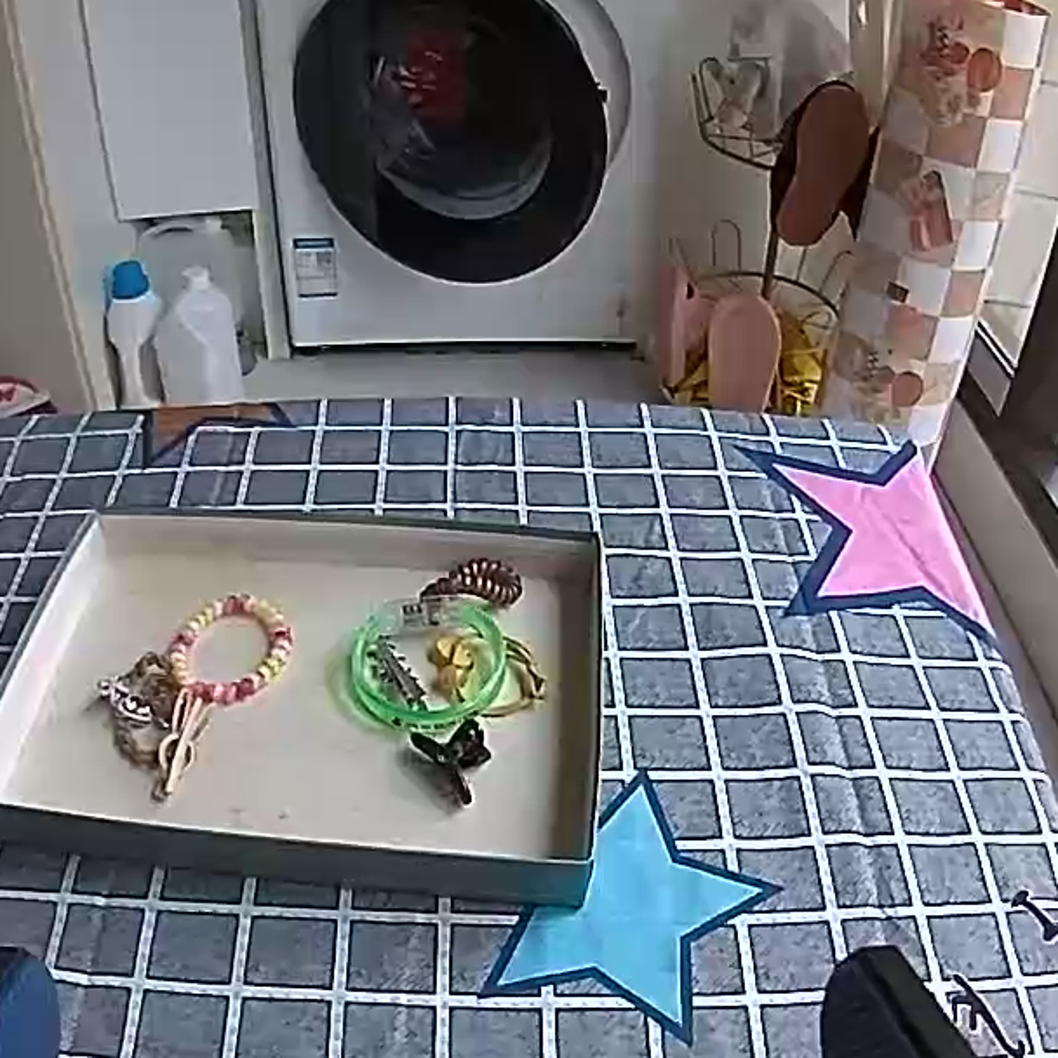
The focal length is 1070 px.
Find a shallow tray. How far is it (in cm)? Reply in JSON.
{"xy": [293, 787], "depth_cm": 49.4}
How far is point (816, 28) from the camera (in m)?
1.191
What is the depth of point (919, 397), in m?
1.215
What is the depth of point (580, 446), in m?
0.672
